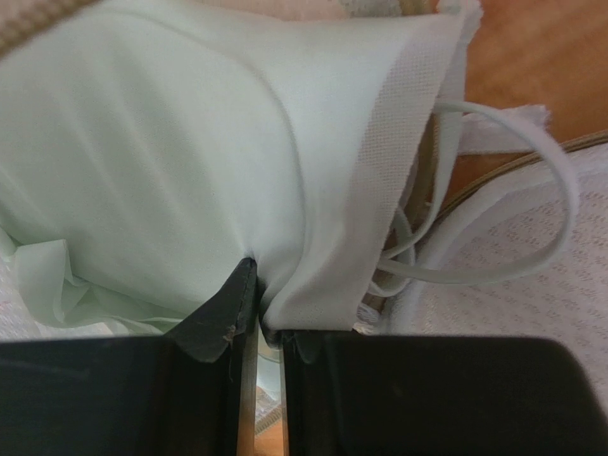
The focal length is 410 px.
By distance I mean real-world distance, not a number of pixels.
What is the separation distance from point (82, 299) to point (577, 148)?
0.775 ft

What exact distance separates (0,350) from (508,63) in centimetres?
11.1

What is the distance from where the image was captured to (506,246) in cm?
11.2

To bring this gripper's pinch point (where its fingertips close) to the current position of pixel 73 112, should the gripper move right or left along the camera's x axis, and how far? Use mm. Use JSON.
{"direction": "left", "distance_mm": 93}

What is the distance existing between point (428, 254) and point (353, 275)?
0.103 feet

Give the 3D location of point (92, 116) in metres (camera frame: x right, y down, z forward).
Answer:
(-0.095, -0.050, 0.176)

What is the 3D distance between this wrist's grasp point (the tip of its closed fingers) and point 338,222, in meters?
0.05

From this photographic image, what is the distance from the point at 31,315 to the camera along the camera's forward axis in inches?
9.16

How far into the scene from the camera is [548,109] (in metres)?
0.10

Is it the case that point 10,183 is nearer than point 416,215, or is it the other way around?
point 416,215

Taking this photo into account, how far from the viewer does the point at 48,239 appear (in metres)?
0.22

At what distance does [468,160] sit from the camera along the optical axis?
111mm

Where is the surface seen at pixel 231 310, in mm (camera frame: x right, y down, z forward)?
(-17, 20, 96)

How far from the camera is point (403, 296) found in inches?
5.23

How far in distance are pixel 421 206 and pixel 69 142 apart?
0.544ft

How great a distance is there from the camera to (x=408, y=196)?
0.12m

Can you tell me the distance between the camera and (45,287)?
22.7 cm

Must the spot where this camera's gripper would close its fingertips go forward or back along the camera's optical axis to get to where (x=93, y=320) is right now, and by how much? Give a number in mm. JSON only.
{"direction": "forward", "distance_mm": 76}

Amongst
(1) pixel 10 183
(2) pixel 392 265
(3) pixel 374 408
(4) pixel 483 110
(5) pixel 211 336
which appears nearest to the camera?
(3) pixel 374 408

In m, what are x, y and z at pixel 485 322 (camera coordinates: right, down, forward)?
(0.053, 0.028, 0.124)

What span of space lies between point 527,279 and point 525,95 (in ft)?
0.15

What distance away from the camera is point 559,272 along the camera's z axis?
0.351 feet

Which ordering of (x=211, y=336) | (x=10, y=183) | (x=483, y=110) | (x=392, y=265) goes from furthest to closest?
(x=10, y=183), (x=392, y=265), (x=483, y=110), (x=211, y=336)

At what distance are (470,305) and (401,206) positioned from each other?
37 mm

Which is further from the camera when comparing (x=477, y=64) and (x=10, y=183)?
(x=10, y=183)

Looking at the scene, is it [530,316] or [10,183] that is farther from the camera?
[10,183]

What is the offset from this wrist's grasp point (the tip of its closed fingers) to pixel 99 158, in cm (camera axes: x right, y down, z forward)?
(-8.3, -4.9, 3.5)
